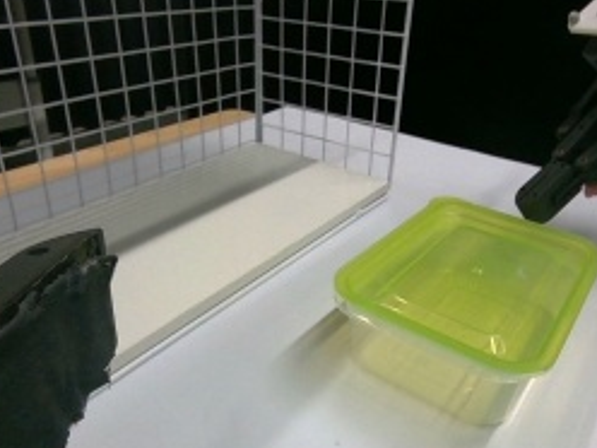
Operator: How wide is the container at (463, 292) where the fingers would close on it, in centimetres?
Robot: 11.7 centimetres.
